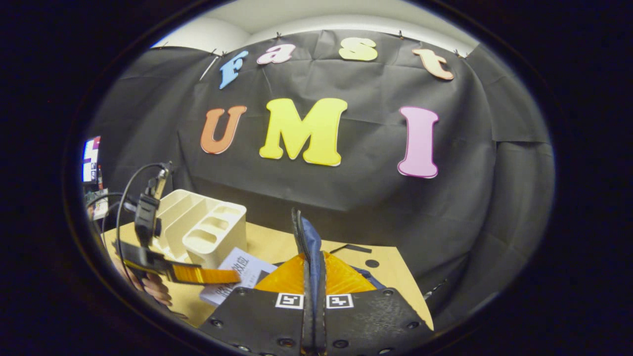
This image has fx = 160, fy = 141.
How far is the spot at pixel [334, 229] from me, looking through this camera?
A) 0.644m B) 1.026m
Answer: A) 0.644m
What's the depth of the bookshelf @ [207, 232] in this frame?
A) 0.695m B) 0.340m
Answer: B) 0.340m
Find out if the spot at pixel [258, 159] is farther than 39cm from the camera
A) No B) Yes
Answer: B) Yes
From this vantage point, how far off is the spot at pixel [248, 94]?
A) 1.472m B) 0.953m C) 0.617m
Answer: C) 0.617m
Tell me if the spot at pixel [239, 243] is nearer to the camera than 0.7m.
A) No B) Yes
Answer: B) Yes
